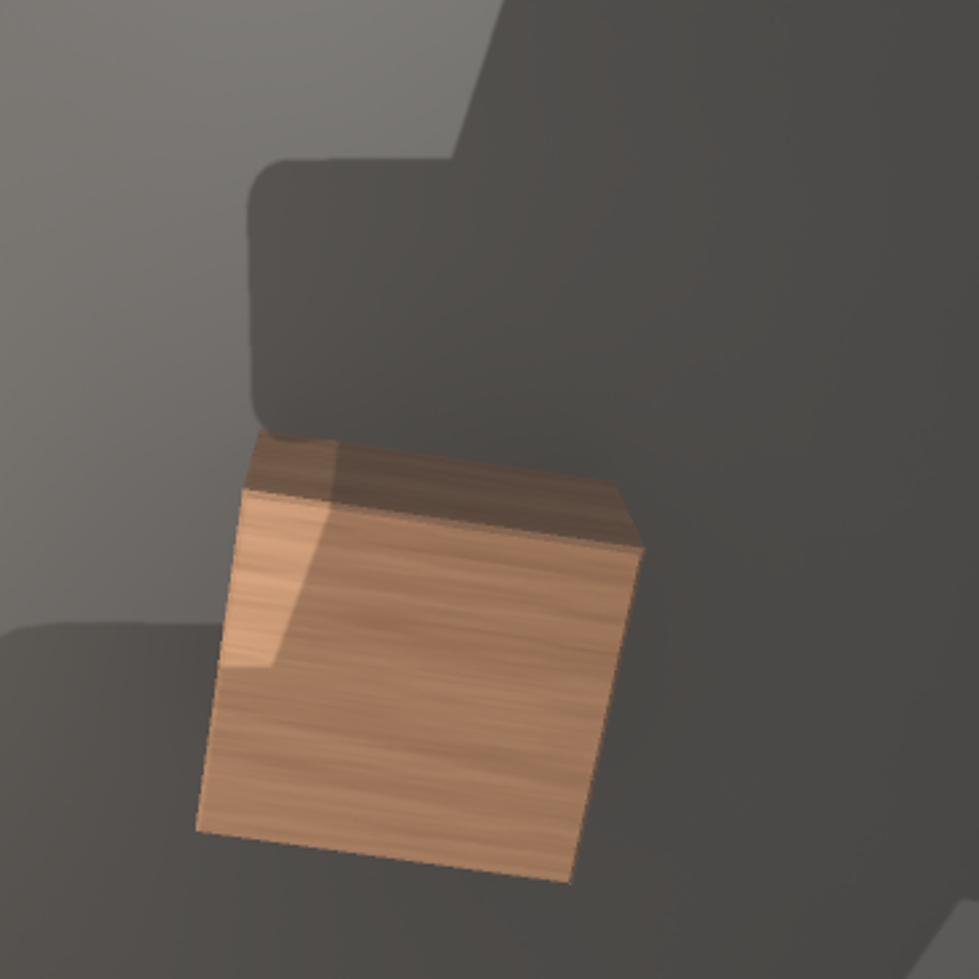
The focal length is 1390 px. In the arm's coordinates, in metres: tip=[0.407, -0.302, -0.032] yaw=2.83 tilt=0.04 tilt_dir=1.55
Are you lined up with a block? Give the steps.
Block: at (417, 655)
Going straight down, the gripper lands at: (379, 668)
Gap right in the picture ≈ 0.004 m
Gap up in the picture ≈ 0.002 m
Picture right, in the arm's axes = (cos(yaw), sin(yaw)) = (cos(2.83), sin(2.83)) = (-0.952, 0.307)
Picture up, in the arm's axes = (-sin(yaw), cos(yaw)) = (-0.307, -0.952)
Move = gap right × picture right + gap up × picture up = 0.004 × (-0.952, 0.307) + 0.002 × (-0.307, -0.952) = (-0.004, -0.001) m
New position = tip + move = (0.407, -0.302) + (-0.004, -0.001) = (0.403, -0.303) m
Distance to move = √((-0.004)² + (-0.001)²) = 0.004 m
Lined up (within 0.02 m)? 0.004 < 0.02, so yes
